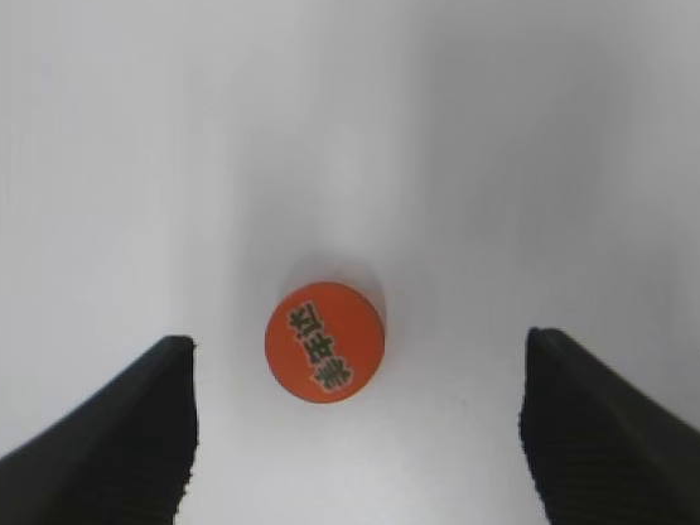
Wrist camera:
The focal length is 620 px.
[request] Measure how far pixel (545, 51) and pixel (71, 210) are from each other. [centimeters] Round it. Format: JSON
[reply] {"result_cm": 13}
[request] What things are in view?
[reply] A round orange-red object, two dark gripper fingers and a pale surface.
[request] Using depth, how far is pixel (414, 213) from pixel (251, 490) in centimeters? Round it. Format: JSON
[reply] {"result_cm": 8}
[request] Pixel (122, 357) nearer to the lens than pixel (545, 51)? Format: JSON
[reply] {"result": false}
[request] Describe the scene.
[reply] A round orange-red object with dark characters on its top sits on a plain pale surface. Two dark, blurry gripper fingers reach in from the lower left and lower right corners. Soft shadows fall across the surface, and nothing else is on it.
[request] How far off is the cap at (324, 341) from pixel (327, 38) in centimeters? Round it. Format: JSON
[reply] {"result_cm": 7}
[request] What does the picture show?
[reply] It shows a round orange-red object with dark characters on it, lying on a pale surface between two dark gripper fingers.
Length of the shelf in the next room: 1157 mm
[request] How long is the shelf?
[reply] 1157 mm
